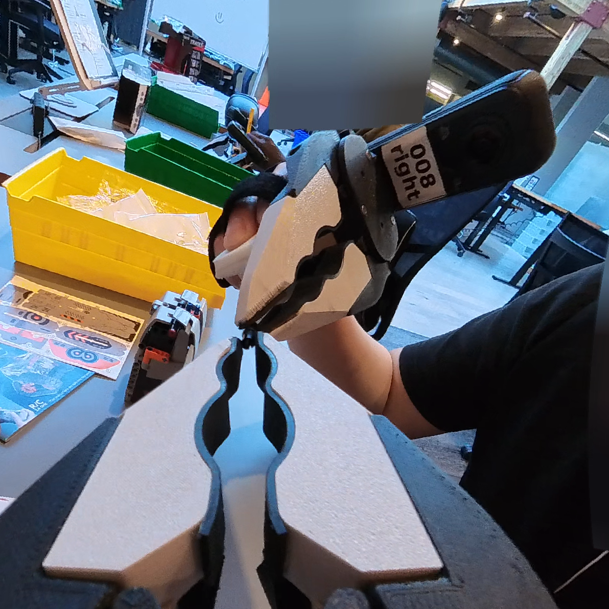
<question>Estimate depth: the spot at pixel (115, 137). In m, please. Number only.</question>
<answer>1.124</answer>
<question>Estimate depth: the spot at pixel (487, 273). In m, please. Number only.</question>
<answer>5.365</answer>
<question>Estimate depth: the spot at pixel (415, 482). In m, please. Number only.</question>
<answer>0.077</answer>
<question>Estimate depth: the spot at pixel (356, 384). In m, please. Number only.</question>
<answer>0.439</answer>
